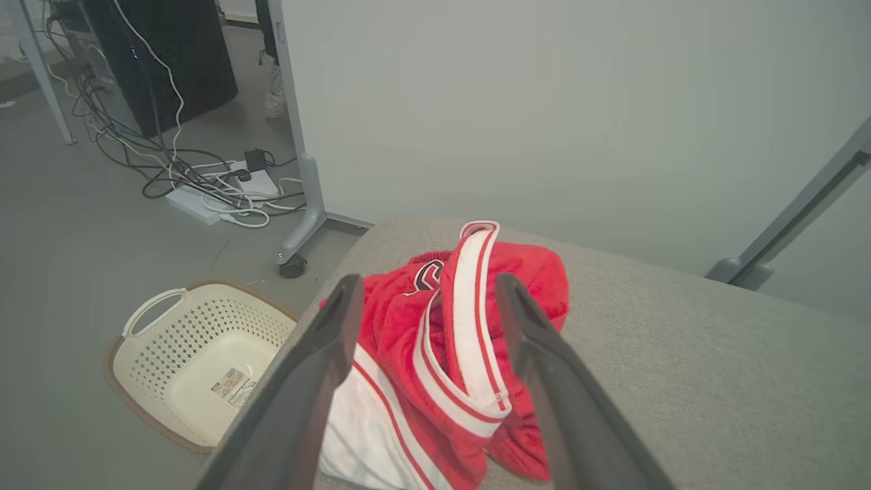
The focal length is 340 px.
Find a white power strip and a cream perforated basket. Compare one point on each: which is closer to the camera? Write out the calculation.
White power strip: at (196, 202), depth ≈ 101.6 cm
Cream perforated basket: at (196, 354), depth ≈ 65.6 cm
Compare the depths: 65.6 < 101.6
Answer: cream perforated basket
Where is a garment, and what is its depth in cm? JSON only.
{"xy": [469, 320], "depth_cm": 21.6}
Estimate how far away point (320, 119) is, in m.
0.703
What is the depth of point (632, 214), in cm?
65.2
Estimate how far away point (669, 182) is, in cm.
59.5
